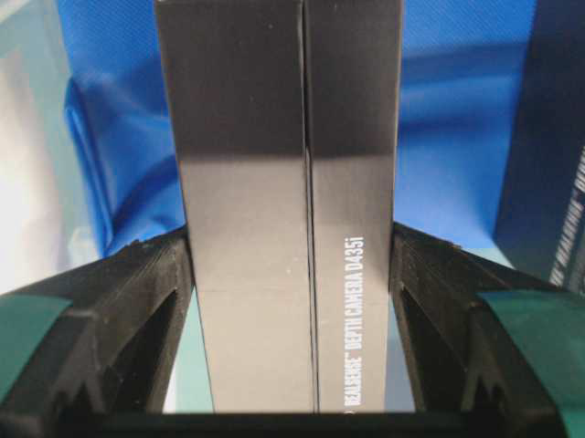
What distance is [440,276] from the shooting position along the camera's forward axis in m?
0.115

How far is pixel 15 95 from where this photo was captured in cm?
16.5

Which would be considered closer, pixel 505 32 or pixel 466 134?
pixel 505 32

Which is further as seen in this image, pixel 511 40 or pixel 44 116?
pixel 511 40

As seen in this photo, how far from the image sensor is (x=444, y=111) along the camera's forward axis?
0.255 metres

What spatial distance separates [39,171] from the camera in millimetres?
182

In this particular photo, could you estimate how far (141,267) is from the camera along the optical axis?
12.3 centimetres

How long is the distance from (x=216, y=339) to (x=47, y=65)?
0.362ft

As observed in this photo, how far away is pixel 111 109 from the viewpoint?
23.0cm

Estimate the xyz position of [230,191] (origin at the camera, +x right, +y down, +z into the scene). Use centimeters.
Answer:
(-1.2, -0.5, 13.4)

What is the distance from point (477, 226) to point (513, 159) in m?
0.039

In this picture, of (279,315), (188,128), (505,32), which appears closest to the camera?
(188,128)

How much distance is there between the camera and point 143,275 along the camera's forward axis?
0.405 feet

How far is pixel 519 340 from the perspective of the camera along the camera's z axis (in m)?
0.089

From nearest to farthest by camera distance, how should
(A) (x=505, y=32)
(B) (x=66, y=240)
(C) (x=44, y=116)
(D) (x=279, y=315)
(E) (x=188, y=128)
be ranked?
1. (E) (x=188, y=128)
2. (D) (x=279, y=315)
3. (C) (x=44, y=116)
4. (B) (x=66, y=240)
5. (A) (x=505, y=32)

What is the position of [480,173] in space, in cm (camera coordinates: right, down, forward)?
(9.3, -1.9, 27.3)

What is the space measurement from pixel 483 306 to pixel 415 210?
0.184 m

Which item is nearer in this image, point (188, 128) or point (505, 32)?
point (188, 128)

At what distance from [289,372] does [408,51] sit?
146mm

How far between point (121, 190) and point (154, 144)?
26 millimetres

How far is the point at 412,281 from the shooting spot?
0.434 feet

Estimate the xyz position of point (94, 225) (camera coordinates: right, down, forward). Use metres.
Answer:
(-0.080, 0.005, 0.248)

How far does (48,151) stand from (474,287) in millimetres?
143
